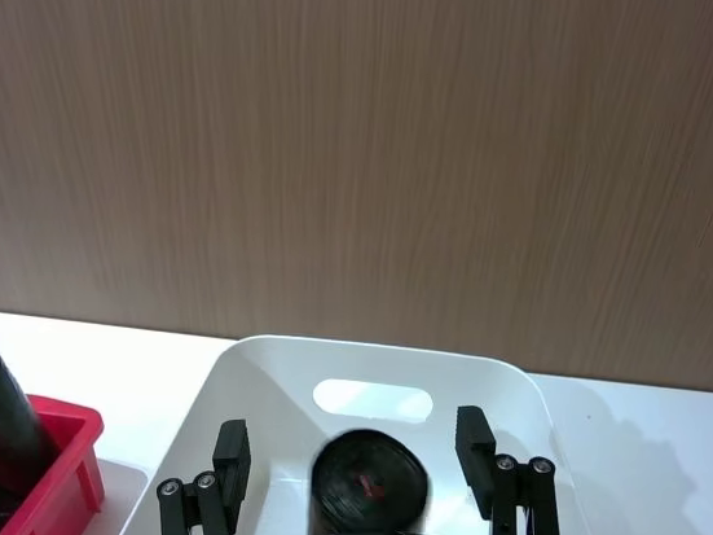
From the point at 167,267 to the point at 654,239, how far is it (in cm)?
41.3

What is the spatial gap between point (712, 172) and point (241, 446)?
37.8 centimetres

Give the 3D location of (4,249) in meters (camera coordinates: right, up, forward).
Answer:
(-0.341, 0.018, 0.480)

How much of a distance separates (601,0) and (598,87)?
53 millimetres

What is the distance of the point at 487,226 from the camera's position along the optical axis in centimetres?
41.2

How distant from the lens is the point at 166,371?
1.499 feet

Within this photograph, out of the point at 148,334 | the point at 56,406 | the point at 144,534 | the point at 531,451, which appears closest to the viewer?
the point at 144,534

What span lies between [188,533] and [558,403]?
1.293ft

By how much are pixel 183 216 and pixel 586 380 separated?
0.395 m

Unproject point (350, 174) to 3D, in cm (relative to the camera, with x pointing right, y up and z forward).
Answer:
(-0.5, 7.4, 40.5)

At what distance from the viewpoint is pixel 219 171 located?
1.370 feet

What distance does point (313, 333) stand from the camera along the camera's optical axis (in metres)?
0.489

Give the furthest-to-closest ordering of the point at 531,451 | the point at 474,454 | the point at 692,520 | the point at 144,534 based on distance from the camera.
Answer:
the point at 692,520, the point at 531,451, the point at 144,534, the point at 474,454

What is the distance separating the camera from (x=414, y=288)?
45.0cm

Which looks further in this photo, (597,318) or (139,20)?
(597,318)

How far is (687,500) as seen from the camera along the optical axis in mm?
366

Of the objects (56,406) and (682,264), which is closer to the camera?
(56,406)

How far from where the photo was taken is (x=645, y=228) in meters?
0.393

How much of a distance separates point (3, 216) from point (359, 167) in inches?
13.36

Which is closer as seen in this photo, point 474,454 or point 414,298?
point 474,454

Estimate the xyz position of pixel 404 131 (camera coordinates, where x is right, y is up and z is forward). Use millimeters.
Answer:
(36, 102, 383)

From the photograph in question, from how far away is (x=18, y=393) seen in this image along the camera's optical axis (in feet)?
0.867

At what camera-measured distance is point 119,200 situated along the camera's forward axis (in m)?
0.441
